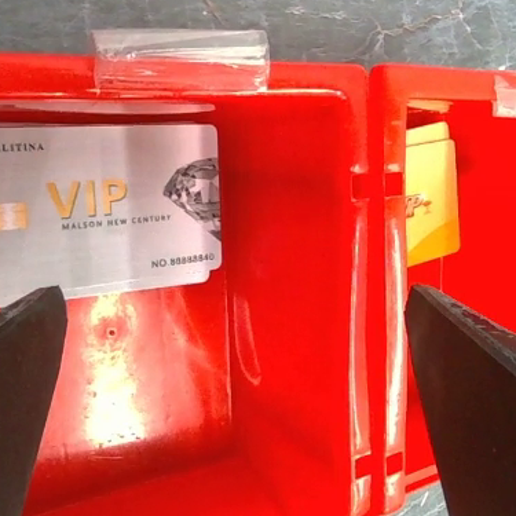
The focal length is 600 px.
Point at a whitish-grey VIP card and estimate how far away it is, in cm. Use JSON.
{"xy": [92, 197], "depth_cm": 19.9}
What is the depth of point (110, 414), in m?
0.22
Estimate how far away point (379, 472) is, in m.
0.19
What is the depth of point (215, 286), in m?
0.24
